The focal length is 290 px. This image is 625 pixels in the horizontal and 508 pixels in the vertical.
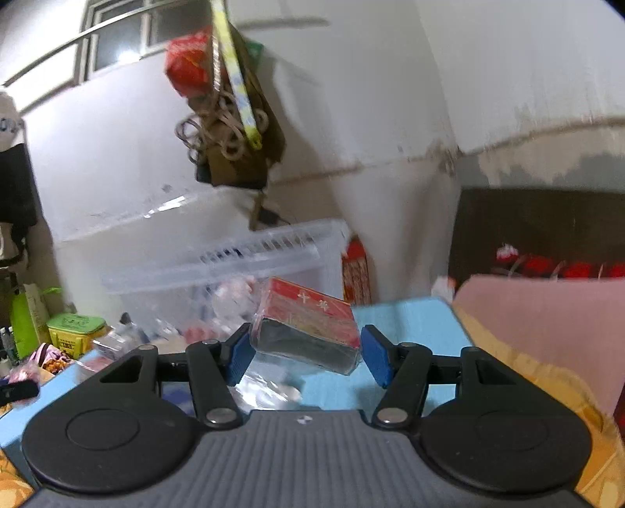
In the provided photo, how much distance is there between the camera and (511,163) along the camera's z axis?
817mm

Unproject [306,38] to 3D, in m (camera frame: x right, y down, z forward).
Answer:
(-0.017, -0.921, 0.941)

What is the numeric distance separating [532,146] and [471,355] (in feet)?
3.298

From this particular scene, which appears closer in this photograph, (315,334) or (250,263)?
(315,334)

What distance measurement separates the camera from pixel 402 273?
117.9 centimetres

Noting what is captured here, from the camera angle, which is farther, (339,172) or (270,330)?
(339,172)

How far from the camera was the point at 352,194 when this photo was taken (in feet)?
3.564

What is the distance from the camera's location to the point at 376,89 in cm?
102.2

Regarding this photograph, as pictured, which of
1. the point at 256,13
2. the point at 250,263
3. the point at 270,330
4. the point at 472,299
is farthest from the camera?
the point at 256,13

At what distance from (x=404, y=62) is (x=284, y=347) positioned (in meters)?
1.342

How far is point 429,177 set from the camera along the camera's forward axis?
111.6cm

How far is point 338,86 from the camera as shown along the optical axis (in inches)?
39.45

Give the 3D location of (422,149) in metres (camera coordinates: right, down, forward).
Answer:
(0.473, -0.469, 1.092)

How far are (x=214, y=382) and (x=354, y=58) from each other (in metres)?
1.283

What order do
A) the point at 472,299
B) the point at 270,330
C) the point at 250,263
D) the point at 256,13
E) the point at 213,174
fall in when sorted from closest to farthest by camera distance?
1. the point at 270,330
2. the point at 250,263
3. the point at 472,299
4. the point at 213,174
5. the point at 256,13

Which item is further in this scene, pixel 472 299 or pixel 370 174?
pixel 370 174

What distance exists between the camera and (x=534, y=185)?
2.392 ft

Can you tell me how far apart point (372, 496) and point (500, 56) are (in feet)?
3.908

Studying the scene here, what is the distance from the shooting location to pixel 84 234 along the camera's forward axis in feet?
3.061

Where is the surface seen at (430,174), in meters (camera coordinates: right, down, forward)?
(0.509, -0.366, 1.114)

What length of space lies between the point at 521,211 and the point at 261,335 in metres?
0.981

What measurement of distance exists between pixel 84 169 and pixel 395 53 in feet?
4.633

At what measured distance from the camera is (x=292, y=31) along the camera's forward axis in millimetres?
926
